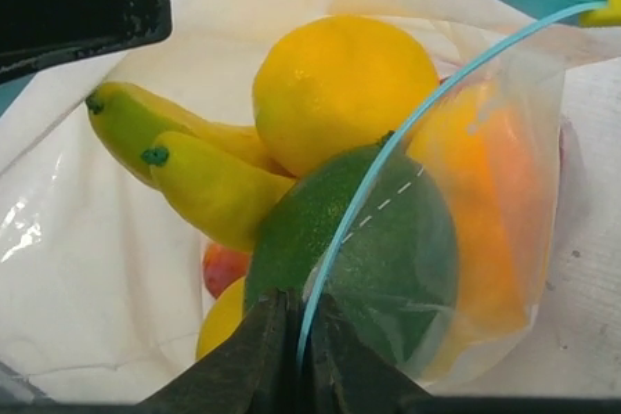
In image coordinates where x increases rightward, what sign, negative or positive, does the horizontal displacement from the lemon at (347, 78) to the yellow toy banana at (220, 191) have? Negative
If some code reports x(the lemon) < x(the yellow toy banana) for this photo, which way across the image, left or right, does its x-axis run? Left
